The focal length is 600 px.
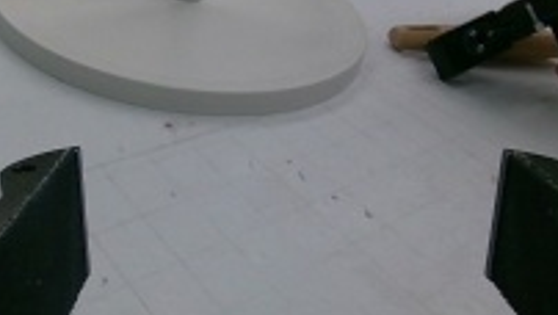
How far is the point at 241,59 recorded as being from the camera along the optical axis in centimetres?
29.6

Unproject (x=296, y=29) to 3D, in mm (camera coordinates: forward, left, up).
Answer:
(340, -9, 72)

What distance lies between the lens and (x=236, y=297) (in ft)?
0.62

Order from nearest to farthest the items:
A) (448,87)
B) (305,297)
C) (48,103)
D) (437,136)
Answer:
(305,297) < (48,103) < (437,136) < (448,87)

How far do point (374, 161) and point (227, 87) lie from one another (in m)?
0.07

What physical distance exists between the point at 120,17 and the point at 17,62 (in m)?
0.06

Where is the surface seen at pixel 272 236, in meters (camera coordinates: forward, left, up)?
(0.216, 0.003, -0.028)

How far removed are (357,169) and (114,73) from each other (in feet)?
0.37

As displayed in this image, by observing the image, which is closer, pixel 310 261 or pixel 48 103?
pixel 310 261

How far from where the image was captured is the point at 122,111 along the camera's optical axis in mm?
258

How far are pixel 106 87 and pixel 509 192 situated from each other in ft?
0.65

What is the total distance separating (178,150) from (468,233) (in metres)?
0.12

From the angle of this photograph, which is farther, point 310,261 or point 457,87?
point 457,87

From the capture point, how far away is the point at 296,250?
0.21 meters

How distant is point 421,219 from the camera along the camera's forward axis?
0.801 feet

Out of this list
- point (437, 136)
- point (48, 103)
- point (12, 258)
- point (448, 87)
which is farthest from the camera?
point (448, 87)

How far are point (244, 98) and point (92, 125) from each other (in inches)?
2.70

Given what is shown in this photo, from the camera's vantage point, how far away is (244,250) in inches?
8.16

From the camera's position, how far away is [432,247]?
0.23 meters

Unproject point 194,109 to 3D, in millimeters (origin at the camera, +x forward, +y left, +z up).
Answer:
(267, 38, 22)

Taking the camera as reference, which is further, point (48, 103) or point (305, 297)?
point (48, 103)

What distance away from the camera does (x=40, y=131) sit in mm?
233

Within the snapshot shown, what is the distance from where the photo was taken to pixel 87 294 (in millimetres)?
176
